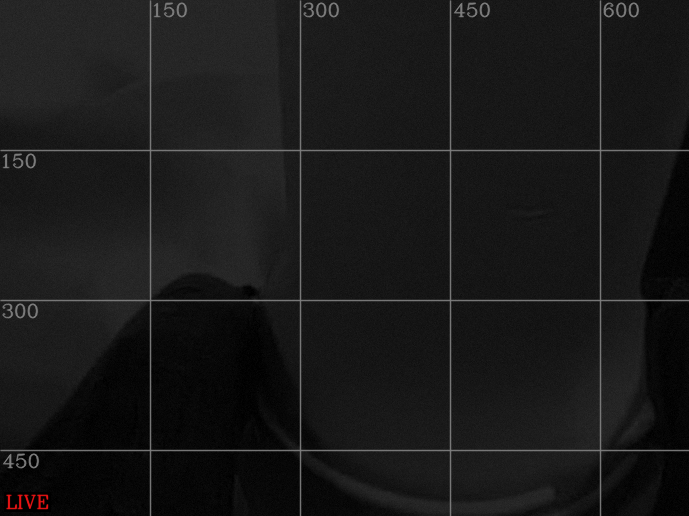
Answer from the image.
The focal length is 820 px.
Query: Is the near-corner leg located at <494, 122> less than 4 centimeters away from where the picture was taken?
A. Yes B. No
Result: B. No
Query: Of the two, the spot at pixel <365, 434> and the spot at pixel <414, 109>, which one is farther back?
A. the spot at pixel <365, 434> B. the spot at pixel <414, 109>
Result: A. the spot at pixel <365, 434>
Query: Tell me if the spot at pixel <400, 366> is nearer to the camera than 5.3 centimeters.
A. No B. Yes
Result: A. No
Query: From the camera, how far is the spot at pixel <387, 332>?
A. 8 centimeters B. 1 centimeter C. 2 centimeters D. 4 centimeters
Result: A. 8 centimeters
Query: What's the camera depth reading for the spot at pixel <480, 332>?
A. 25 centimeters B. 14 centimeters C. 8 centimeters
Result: C. 8 centimeters
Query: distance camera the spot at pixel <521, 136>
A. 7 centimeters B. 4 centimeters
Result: A. 7 centimeters
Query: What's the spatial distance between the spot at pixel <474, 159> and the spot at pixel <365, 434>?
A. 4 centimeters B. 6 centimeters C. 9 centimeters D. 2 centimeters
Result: A. 4 centimeters
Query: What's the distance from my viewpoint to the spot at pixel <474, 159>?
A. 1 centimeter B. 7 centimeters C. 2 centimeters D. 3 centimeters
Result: B. 7 centimeters
